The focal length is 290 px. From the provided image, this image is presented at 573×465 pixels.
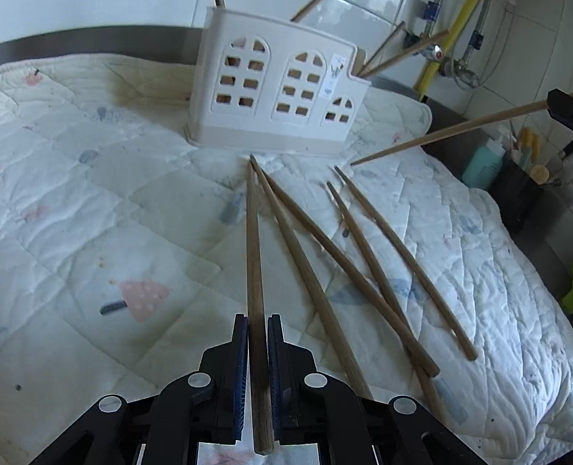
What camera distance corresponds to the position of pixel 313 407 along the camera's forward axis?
6.9cm

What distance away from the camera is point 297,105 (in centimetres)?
28.2

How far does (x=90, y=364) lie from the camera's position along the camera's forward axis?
0.324 feet

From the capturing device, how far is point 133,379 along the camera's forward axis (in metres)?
0.103

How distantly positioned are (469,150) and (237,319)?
72.3 cm

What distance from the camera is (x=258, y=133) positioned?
0.947ft

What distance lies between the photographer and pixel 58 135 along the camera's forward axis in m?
0.224

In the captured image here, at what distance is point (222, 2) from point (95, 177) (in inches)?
7.32

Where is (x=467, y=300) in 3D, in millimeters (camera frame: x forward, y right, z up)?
(221, 166, -58)

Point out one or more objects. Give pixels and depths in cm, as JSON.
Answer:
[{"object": "quilted mat", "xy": [68, 228], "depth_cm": 14.8}, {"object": "white utensil holder", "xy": [280, 92], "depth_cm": 26.5}]

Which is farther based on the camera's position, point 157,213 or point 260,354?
point 157,213

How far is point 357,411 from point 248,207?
17.1 cm

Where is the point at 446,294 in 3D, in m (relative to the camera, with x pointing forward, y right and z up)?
(0.218, 0.138, -0.051)

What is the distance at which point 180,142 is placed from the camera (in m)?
0.270

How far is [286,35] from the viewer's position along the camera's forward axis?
222mm

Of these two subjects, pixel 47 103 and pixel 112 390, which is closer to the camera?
pixel 112 390

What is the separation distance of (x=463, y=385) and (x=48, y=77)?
21.10 inches

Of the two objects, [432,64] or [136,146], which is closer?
[136,146]
